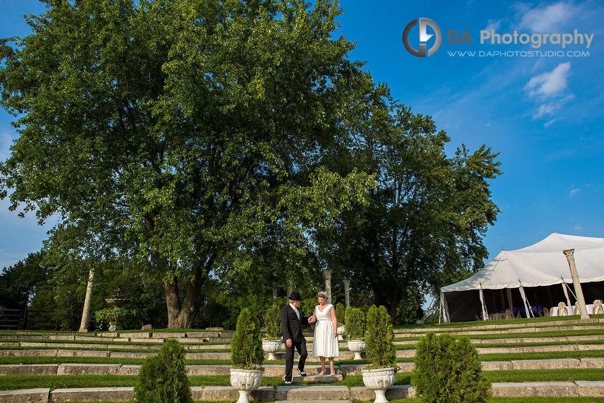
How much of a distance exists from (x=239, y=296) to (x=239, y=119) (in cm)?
895

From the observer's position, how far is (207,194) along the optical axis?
14.8 m

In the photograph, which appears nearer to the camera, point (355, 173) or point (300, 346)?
point (300, 346)

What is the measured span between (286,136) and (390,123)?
11.9 metres

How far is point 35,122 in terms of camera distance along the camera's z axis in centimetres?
1357

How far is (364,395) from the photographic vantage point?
6.36 metres

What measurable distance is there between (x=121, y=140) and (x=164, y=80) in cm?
309

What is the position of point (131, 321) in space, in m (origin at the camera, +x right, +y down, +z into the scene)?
(-15.57, 10.93, 32.99)

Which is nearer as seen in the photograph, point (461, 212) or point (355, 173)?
point (355, 173)

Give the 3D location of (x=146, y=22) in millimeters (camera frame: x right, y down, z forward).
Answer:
(-6383, -7327, 14851)

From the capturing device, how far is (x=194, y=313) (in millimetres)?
16506

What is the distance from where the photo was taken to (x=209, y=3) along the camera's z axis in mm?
16491

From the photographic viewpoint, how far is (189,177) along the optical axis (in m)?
14.7

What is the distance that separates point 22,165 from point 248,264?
32.7 feet

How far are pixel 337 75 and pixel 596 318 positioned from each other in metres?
15.1

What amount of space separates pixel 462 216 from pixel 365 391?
18772mm

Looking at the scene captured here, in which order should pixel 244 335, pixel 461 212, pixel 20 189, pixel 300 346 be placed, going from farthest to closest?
pixel 461 212 > pixel 20 189 > pixel 300 346 > pixel 244 335

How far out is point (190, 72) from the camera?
13525mm

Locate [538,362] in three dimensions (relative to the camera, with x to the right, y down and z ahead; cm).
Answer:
(511, 346, 775)

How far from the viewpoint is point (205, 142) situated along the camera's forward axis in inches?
590

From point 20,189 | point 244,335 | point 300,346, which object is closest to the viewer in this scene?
point 244,335

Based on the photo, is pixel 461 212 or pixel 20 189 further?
pixel 461 212

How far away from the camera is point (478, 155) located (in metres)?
26.7
